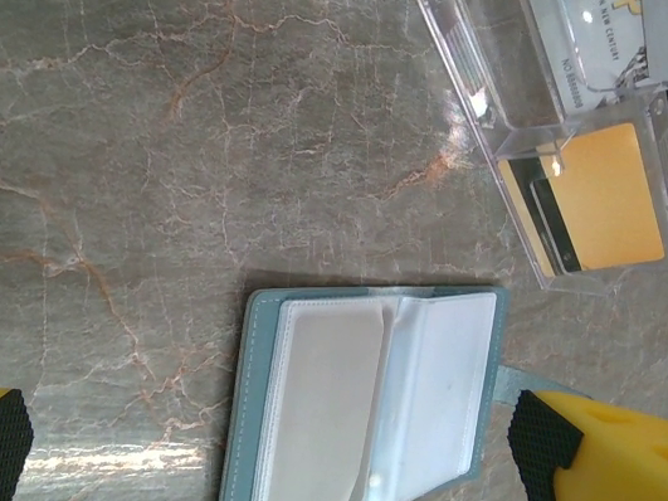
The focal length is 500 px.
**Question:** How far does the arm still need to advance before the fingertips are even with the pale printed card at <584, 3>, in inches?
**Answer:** Looks like 5.5 inches.

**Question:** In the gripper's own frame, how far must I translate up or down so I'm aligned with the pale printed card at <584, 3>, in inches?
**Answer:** It's 2.7 inches up in the gripper's frame.

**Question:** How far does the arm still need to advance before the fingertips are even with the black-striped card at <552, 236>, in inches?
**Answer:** Looks like 6.4 inches.

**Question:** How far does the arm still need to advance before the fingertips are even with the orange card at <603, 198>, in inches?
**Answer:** Looks like 5.9 inches.

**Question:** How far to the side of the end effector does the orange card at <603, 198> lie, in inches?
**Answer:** 6.2 inches right or so.

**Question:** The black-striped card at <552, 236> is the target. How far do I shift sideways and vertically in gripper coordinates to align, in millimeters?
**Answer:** Go 147 millimeters right and 42 millimeters down.

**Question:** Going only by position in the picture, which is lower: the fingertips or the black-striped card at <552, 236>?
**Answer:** The fingertips are lower in the picture.

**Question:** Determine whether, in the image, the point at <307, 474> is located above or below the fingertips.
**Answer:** In the image, the point at <307, 474> is below the fingertips.

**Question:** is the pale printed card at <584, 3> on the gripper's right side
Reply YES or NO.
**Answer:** YES

